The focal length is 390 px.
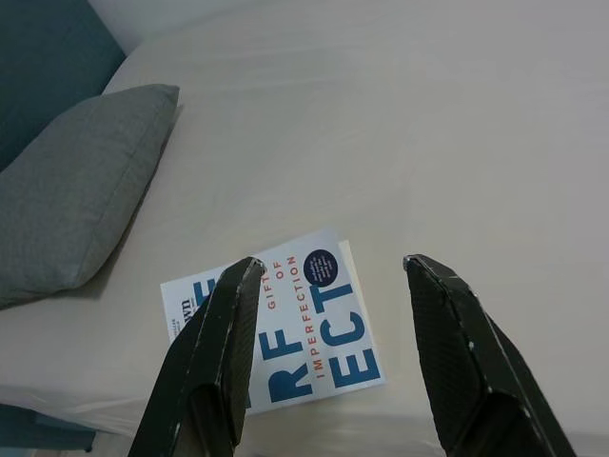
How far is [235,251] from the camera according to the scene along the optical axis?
1.517ft

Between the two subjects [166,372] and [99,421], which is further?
[99,421]

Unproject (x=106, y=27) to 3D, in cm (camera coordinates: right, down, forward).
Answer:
(-46.2, -46.8, 88.4)

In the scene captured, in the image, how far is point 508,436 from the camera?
6.6cm

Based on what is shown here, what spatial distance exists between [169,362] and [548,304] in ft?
1.170

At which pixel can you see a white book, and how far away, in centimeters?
(285, 328), 35.9 centimeters

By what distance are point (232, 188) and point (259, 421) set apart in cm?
29.6

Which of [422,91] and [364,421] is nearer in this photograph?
[364,421]

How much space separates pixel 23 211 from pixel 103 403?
0.266 meters

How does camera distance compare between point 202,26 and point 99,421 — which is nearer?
point 99,421

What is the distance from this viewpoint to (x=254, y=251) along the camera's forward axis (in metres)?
0.452

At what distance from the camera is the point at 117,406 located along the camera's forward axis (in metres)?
0.449

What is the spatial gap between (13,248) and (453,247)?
0.519 meters

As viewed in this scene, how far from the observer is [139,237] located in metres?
0.544

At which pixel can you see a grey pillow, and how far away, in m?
(71, 189), 0.502 m

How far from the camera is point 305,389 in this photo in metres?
0.342

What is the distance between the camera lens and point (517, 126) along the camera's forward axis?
459 mm

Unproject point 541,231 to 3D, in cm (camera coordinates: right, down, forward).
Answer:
(23.2, 0.3, 37.2)

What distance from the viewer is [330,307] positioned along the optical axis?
13.82 inches
